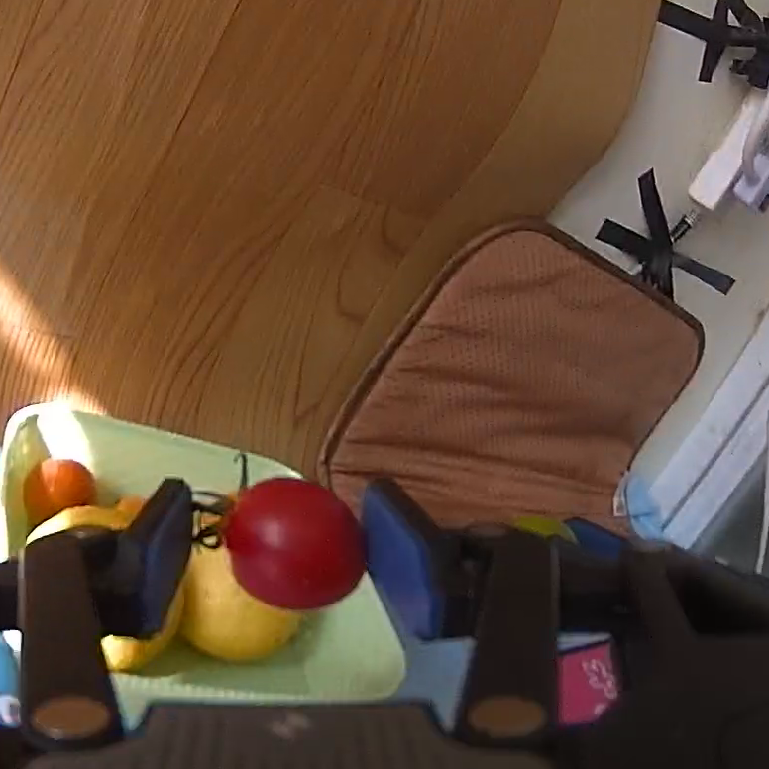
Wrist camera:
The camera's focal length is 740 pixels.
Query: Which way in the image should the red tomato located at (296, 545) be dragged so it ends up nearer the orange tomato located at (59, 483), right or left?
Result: left
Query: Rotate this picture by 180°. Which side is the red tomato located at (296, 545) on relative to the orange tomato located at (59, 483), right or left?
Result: left
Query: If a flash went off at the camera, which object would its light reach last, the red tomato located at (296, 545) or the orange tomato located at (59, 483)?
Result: the orange tomato
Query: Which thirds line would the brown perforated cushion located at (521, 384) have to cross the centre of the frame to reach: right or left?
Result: left
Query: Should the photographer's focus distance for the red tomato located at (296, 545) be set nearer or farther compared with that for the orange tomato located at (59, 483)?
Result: nearer
